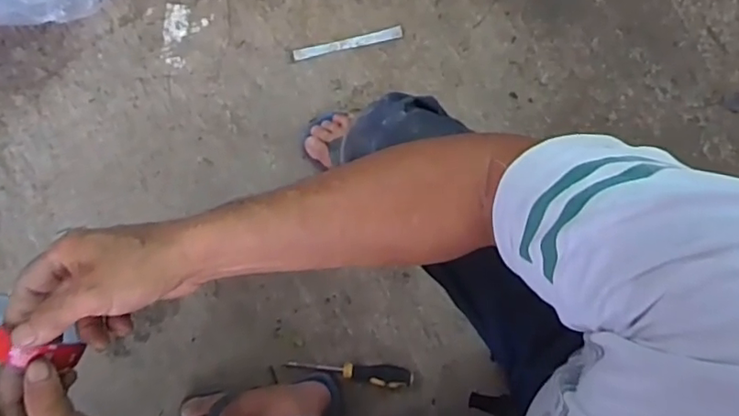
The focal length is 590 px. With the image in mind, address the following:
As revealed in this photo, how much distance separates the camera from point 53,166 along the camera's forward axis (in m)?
0.97

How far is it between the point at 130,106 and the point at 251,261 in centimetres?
65.6

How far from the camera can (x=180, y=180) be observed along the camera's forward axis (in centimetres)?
96.5

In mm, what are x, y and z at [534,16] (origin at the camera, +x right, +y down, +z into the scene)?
(277, -321, 980)

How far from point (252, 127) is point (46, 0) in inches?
13.70

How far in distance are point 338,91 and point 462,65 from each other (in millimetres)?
209

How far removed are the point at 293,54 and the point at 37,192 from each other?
0.48 m

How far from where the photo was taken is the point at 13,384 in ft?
1.34

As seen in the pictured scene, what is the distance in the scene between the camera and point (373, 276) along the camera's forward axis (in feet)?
3.20

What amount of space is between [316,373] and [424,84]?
50.9 cm

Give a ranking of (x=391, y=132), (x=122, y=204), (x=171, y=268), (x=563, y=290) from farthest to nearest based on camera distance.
(x=122, y=204) → (x=391, y=132) → (x=171, y=268) → (x=563, y=290)

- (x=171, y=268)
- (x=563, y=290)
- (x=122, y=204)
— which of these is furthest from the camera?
(x=122, y=204)

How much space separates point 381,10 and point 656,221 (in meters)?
0.80

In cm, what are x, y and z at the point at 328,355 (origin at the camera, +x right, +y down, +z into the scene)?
(-6.7, 24.4, 96.5)

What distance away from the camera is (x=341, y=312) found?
973mm

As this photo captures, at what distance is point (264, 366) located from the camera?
95.8cm

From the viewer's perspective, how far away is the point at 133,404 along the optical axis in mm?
970

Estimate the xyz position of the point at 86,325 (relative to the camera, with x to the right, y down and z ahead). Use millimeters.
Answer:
(-210, 88, 436)

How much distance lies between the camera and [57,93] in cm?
95.8

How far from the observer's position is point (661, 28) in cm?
98.5

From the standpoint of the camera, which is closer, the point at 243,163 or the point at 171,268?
the point at 171,268

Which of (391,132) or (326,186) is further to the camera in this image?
(391,132)

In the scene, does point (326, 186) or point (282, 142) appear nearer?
point (326, 186)
